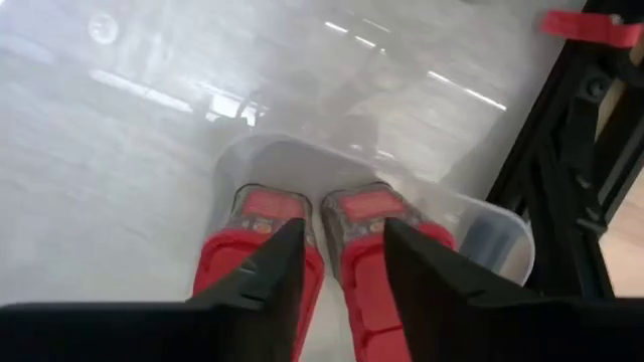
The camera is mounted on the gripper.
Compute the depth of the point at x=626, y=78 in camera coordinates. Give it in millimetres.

181 mm

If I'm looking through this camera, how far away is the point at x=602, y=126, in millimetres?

217 mm

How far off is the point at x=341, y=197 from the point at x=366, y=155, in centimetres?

3.5 cm

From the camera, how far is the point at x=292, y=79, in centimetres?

19.0 cm

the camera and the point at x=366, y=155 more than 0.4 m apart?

Nope

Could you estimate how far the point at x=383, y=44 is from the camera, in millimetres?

190 mm

